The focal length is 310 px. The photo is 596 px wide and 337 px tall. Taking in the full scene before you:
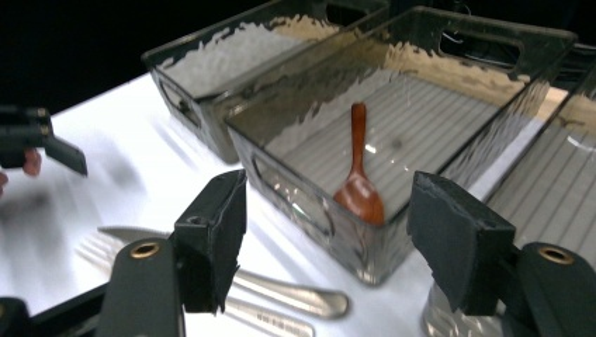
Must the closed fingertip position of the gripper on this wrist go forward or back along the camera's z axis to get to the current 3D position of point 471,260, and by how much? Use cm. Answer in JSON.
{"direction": "back", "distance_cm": 4.4}

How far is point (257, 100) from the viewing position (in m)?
0.26

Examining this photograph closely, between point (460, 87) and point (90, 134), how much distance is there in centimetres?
45.6

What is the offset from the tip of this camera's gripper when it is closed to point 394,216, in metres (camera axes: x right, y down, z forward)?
(0.039, 0.018, 0.040)

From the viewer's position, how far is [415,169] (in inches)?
10.68

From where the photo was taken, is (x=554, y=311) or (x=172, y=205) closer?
(x=554, y=311)

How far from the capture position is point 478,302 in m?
0.07

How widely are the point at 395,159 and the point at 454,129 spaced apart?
72 millimetres

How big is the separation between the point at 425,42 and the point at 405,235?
0.855ft

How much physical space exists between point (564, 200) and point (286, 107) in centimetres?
23.2

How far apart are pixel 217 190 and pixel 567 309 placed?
2.99 inches

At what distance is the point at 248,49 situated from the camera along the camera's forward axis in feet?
1.41

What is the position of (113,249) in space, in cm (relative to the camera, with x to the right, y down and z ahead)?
(-15.9, 6.9, 26.1)

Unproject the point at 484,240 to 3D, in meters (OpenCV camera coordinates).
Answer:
(0.041, 0.016, 0.066)

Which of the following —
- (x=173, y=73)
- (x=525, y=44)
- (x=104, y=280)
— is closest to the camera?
(x=104, y=280)

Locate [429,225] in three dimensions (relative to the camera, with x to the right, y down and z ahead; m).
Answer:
(0.038, 0.016, 0.088)

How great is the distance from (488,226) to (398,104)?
29.4cm

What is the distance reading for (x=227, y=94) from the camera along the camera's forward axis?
266 millimetres

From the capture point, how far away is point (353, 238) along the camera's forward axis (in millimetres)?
173

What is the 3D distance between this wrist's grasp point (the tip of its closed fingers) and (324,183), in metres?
0.16

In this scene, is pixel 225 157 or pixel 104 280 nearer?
pixel 104 280

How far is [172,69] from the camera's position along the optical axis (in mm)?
374

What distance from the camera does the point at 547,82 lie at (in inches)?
9.90

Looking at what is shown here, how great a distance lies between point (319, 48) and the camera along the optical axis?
0.31 meters

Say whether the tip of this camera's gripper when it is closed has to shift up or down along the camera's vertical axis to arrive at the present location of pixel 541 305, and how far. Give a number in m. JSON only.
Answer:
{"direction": "down", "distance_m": 0.017}

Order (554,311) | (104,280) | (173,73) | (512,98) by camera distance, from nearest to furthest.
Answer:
(554,311)
(512,98)
(104,280)
(173,73)

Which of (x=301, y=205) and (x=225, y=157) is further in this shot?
(x=225, y=157)
